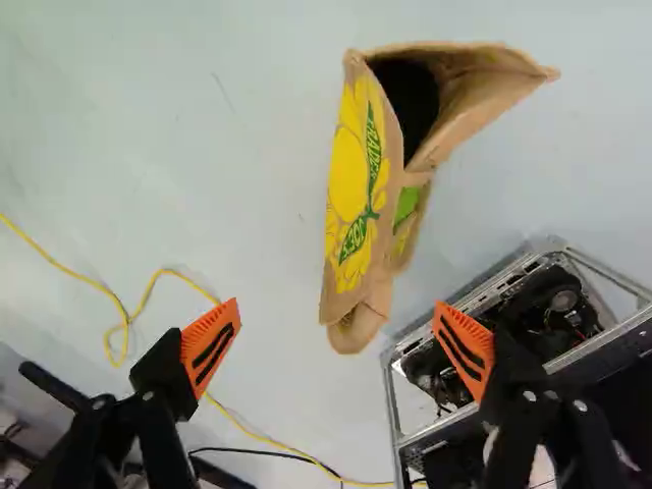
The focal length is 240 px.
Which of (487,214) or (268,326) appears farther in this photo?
(268,326)

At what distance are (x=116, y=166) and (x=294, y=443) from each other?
125.8 centimetres

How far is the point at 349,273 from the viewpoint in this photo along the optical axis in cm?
45.7

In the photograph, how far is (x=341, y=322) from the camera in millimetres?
466

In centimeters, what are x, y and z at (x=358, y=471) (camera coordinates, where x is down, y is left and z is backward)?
(104.2, -11.4, -116.7)

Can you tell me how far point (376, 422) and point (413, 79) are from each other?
1160mm

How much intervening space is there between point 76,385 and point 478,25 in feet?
6.185

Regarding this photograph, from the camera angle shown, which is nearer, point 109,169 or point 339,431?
point 109,169

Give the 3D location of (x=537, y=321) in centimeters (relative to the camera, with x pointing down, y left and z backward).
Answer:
(15.4, -47.7, -56.6)

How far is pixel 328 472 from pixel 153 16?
1742 mm

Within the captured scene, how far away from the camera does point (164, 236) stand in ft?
2.332

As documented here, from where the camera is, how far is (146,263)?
75.7 centimetres

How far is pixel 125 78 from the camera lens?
0.539 metres

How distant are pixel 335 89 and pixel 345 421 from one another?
116.1cm

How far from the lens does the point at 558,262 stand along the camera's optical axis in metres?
0.546

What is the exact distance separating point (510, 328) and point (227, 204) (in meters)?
0.782

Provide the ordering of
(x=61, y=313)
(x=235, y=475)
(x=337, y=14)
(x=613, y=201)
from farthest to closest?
(x=235, y=475)
(x=61, y=313)
(x=613, y=201)
(x=337, y=14)

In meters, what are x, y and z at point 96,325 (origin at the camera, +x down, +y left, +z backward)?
(0.260, 0.889, -0.893)

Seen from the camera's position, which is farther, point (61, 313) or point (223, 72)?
point (61, 313)

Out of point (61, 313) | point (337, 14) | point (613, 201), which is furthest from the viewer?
point (61, 313)

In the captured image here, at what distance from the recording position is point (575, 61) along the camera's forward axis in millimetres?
475

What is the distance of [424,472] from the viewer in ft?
1.543

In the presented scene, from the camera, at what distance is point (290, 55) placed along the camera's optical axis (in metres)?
0.506
